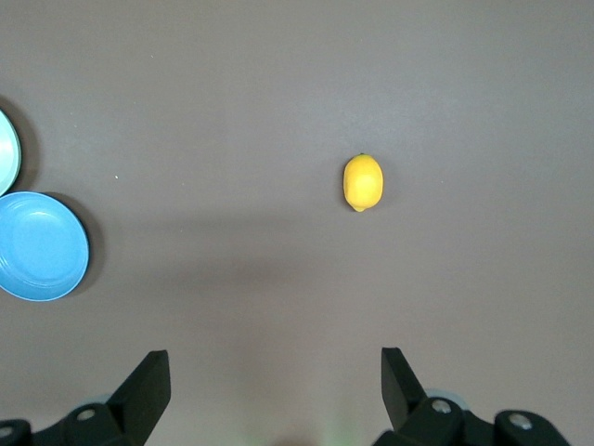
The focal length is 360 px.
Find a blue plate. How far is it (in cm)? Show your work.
Location: (44, 243)
Endpoints: (44, 195), (44, 300)
Apparent size = 300 - 195 = 105 px
Physical size ≈ 18.9 cm
Distance = focal length × physical size / apparent size = 360 × 18.9 / 105 = 64.8 cm
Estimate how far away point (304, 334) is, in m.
0.657
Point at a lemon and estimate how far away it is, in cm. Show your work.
Location: (364, 177)
Endpoints: (363, 153), (363, 210)
Apparent size = 210 - 153 = 57 px
Physical size ≈ 8.8 cm
Distance = focal length × physical size / apparent size = 360 × 8.8 / 57 = 55.6 cm
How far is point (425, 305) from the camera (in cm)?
63.8
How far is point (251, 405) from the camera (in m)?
0.688
